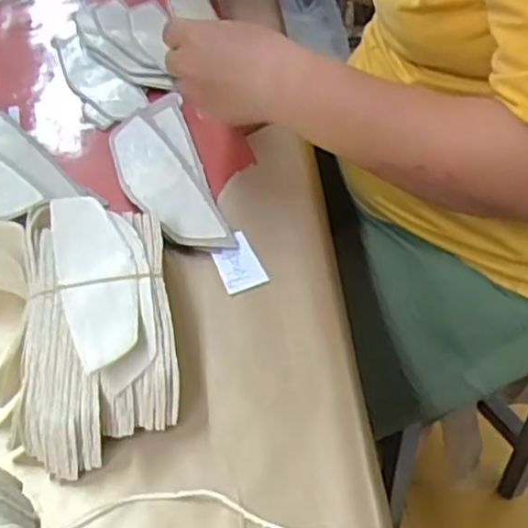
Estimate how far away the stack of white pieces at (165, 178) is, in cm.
58.6
